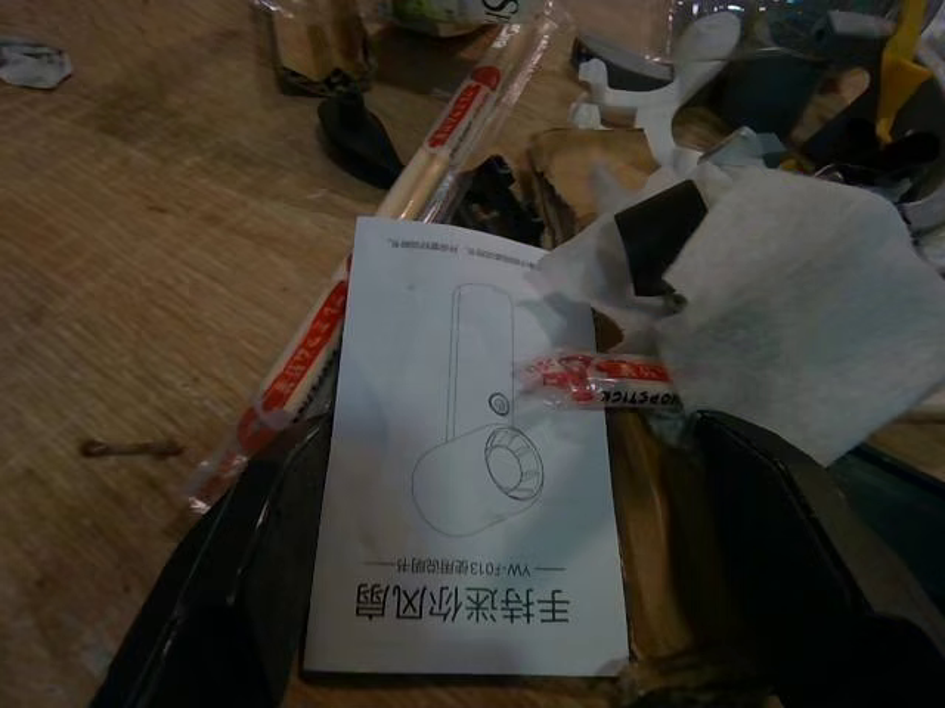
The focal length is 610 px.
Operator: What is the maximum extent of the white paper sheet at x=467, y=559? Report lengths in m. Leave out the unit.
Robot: 0.086
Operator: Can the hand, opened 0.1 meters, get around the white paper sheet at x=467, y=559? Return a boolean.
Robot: true
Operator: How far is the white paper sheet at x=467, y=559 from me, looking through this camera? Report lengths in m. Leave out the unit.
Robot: 0.101
